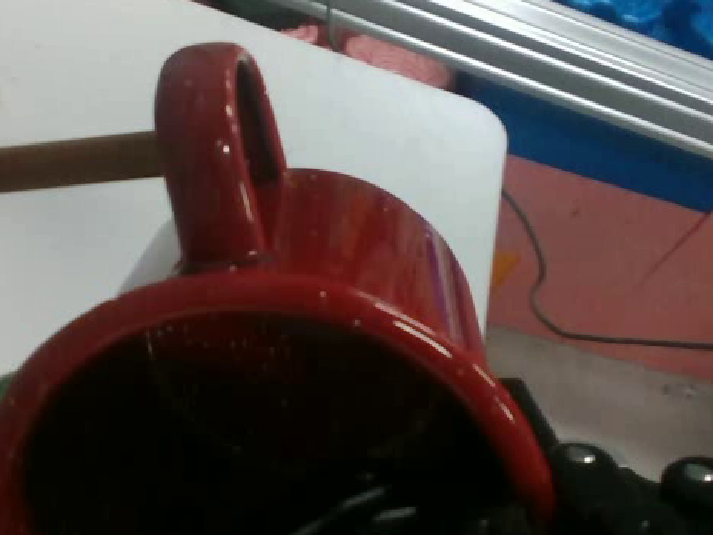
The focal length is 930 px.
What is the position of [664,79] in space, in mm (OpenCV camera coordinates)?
(277, -170, 848)

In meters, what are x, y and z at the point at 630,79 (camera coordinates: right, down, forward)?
(0.245, -0.169, 0.843)

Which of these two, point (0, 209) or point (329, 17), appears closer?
point (0, 209)

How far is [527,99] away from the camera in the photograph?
0.94 m

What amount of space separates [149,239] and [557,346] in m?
0.86

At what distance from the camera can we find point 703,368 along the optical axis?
4.233ft

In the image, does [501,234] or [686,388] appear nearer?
[501,234]

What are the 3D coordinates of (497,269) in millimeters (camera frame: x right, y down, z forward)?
(177, 3, 1177)

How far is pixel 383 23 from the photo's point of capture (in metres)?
0.83

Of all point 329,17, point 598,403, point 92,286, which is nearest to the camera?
point 92,286

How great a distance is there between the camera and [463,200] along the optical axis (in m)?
0.61

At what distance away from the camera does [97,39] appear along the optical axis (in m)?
0.59

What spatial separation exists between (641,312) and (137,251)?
0.84 metres

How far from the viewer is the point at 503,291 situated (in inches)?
48.05

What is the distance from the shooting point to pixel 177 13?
62.8 cm

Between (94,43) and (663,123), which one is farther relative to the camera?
(663,123)

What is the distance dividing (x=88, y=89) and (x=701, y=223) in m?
0.73

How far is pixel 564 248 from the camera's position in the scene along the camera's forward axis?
1119mm

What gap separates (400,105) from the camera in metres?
0.64

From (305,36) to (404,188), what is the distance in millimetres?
386

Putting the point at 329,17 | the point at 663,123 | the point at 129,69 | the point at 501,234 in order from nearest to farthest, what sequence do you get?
the point at 129,69, the point at 329,17, the point at 663,123, the point at 501,234

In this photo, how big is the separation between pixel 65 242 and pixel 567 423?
86.1 centimetres

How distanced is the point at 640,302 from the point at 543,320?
122 millimetres
